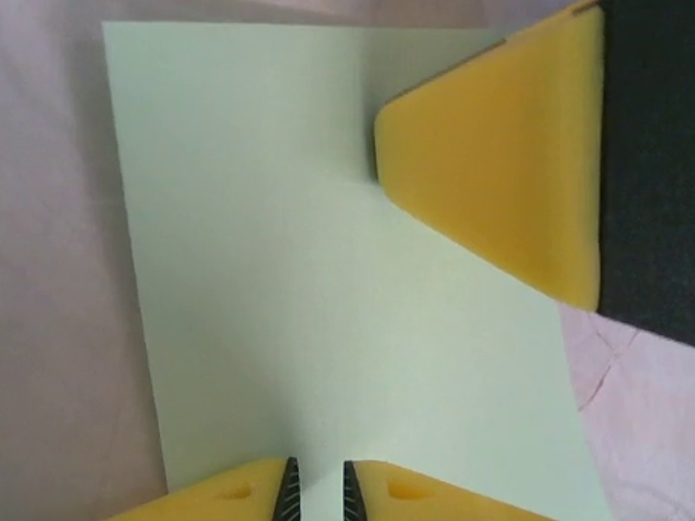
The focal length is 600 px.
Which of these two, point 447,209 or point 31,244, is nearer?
point 31,244

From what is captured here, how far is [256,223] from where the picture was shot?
0.278ft

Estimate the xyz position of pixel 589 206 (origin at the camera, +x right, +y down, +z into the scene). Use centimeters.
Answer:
(2.7, -0.6, 6.9)

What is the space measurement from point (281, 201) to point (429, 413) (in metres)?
0.054

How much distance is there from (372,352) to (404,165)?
33mm

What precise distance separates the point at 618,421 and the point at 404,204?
118 millimetres

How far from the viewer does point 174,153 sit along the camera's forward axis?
0.075m

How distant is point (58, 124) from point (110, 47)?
11 mm

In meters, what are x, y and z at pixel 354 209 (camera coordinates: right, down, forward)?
(0.001, -0.008, 0.097)

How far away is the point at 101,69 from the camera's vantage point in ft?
0.224

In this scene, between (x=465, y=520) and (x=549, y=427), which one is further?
(x=549, y=427)

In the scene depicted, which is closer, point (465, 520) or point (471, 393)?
point (465, 520)

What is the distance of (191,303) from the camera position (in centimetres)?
8.0

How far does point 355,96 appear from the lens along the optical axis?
9.5cm

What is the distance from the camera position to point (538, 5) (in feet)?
0.407

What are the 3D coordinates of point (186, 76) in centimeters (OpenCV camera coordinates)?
(-2.1, -2.3, 7.5)

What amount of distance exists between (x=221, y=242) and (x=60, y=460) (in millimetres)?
34

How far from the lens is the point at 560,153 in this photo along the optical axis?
0.223 feet

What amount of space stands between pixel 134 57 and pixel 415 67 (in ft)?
0.162

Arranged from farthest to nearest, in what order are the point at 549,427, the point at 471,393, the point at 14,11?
1. the point at 549,427
2. the point at 471,393
3. the point at 14,11

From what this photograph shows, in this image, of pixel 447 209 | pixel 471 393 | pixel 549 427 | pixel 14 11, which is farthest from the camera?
pixel 549 427

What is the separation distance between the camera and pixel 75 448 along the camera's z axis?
0.071m

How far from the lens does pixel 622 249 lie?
6.9cm
